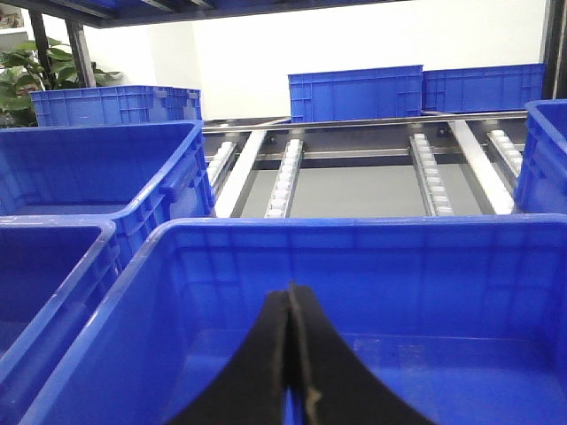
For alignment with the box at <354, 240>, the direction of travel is right.
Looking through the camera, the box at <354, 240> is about forty-five centimetres away.
